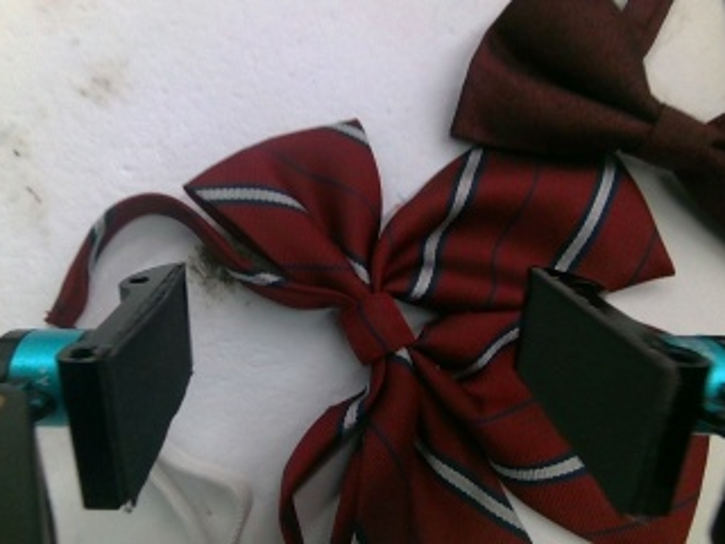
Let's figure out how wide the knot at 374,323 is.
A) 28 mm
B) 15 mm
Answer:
B
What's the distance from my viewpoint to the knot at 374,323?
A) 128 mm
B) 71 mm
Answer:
A
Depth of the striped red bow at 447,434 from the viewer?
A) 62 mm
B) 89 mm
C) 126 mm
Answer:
C
